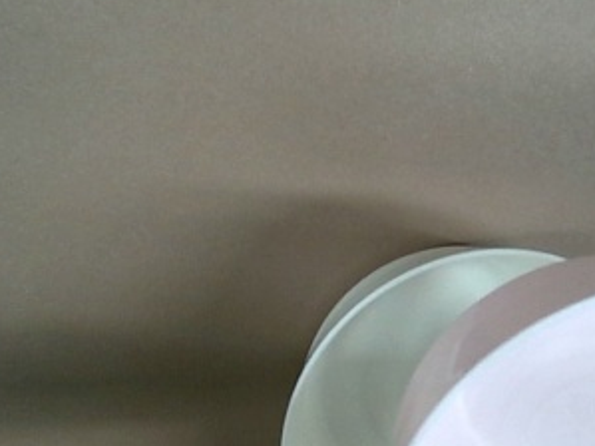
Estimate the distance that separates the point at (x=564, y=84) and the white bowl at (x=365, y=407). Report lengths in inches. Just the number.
4.7
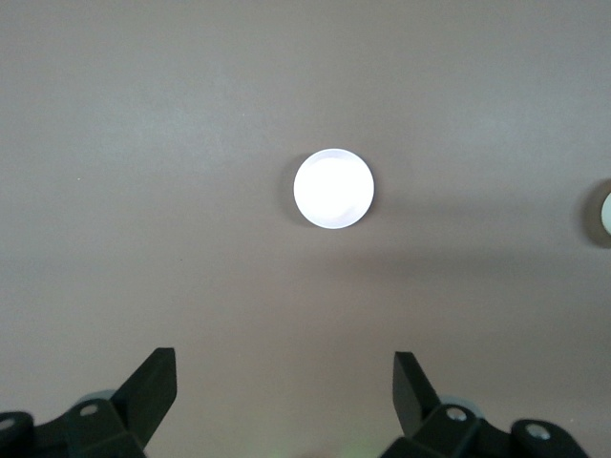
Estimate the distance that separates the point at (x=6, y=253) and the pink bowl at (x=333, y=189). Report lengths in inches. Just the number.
21.7
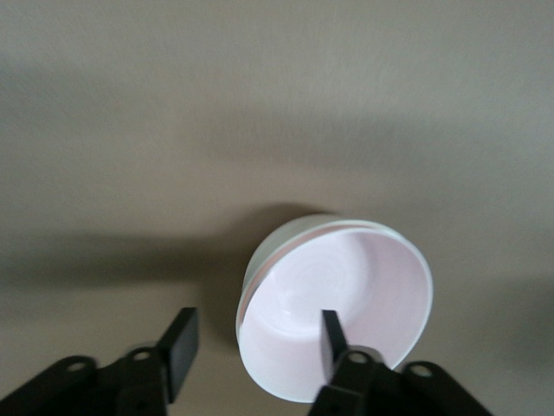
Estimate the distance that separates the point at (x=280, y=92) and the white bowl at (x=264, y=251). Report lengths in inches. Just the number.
3.6
